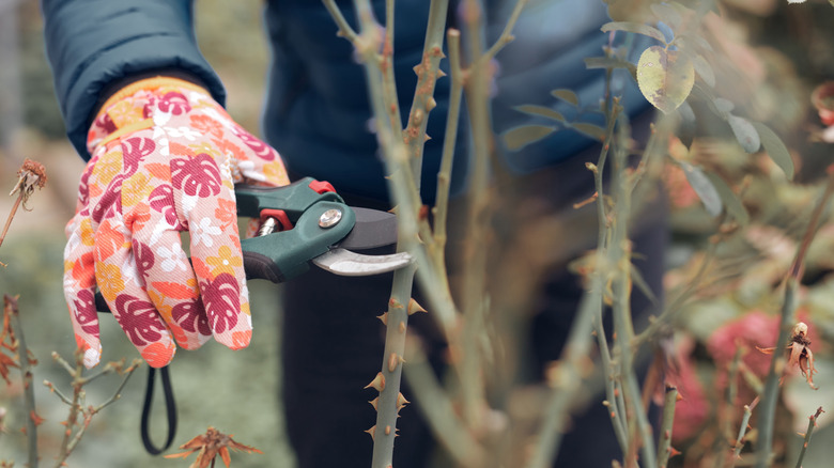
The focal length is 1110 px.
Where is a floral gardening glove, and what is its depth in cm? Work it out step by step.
Position in the image: (148, 216)
Endpoints: (150, 363), (178, 79)
Apparent span = sqrt((178 - 150)^2 + (363 - 79)^2) = 285 px
True span: about 18.7 cm
Distance from the camera = focal length * true span / apparent span = 1110 * 18.7 / 285 = 72.8 cm
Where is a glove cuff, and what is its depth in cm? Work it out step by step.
Position in the image: (133, 108)
Endpoints: (87, 137), (183, 79)
Apparent span = sqrt((183 - 87)^2 + (137 - 79)^2) = 112 px
True span: about 8.4 cm
Distance from the camera = focal length * true span / apparent span = 1110 * 8.4 / 112 = 83.2 cm
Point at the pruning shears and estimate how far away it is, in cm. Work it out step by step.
Position in the image: (311, 233)
Endpoints: (95, 295), (395, 233)
Apparent span = sqrt((395 - 95)^2 + (295 - 233)^2) = 306 px
True span: about 20.2 cm
Distance from the camera = focal length * true span / apparent span = 1110 * 20.2 / 306 = 73.3 cm
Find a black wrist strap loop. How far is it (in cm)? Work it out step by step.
Position in the image: (167, 406)
Endpoints: (156, 454), (160, 368)
Apparent span = sqrt((160 - 156)^2 + (454 - 368)^2) = 86 px
True span: about 6.4 cm
Distance from the camera = focal length * true span / apparent span = 1110 * 6.4 / 86 = 82.6 cm
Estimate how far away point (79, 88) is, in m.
0.858
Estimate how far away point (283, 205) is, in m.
0.766
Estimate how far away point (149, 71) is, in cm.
85.8
